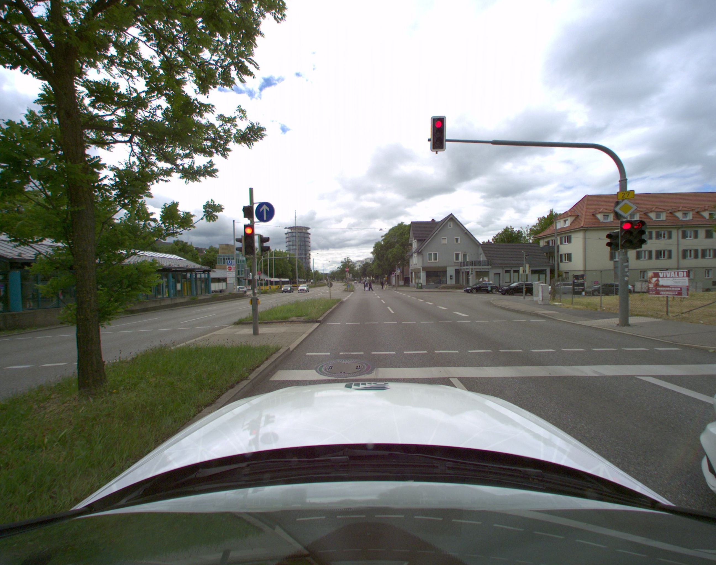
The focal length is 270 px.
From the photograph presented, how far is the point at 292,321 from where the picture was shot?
9.87 metres

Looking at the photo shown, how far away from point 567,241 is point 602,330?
4432 cm

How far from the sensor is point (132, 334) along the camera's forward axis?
30.1ft

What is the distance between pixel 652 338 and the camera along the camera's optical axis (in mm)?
6863

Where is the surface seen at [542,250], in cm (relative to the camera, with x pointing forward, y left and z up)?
(4159, -2790, 471)

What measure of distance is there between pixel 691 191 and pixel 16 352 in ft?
245

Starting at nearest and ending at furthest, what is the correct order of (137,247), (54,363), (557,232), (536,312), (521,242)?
(137,247), (54,363), (536,312), (557,232), (521,242)

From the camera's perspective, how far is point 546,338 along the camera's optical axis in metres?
6.96

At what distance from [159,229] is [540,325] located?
10.6 metres

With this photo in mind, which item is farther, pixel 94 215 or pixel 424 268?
pixel 424 268

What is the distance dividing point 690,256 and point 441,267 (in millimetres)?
35889

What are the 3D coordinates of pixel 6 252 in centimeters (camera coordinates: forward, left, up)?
(1176, 1565, 123)

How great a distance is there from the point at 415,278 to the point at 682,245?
39.0 meters

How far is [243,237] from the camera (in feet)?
25.3

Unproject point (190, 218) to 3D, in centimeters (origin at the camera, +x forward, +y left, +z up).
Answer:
(374, 241, 87)

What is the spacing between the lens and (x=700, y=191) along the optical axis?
43.9 metres

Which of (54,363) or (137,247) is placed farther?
(54,363)

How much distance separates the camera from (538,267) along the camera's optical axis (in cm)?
3952

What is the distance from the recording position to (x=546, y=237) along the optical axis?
155 ft

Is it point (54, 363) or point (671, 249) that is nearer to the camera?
point (54, 363)

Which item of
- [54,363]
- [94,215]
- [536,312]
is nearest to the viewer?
[94,215]

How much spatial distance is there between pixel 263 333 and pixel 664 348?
9861 millimetres

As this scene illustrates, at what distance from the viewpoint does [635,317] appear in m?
9.33
